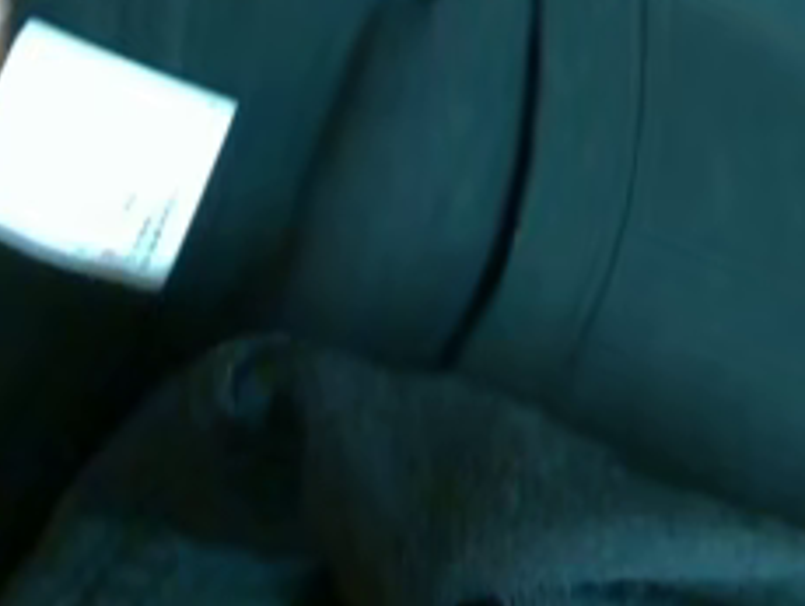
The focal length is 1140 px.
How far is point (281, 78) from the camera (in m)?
0.169
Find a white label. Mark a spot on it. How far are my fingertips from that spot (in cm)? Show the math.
Where the fingertips would meet: pixel (393, 591), depth ≈ 9.5 cm
White label: pixel (96, 145), depth ≈ 16.3 cm
Ahead = object depth - fingertip depth = 16.3 - 9.5 = 6.8 cm
Right of the fingertips ≈ -4.3 cm
Down from the fingertips ≈ -4.0 cm
Distance = √(ahead² + right² + down²) = √(6.8² + (-4.3)² + (-4.0)²) = 9.0 cm
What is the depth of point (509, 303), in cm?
18.2
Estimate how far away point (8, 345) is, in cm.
16.5
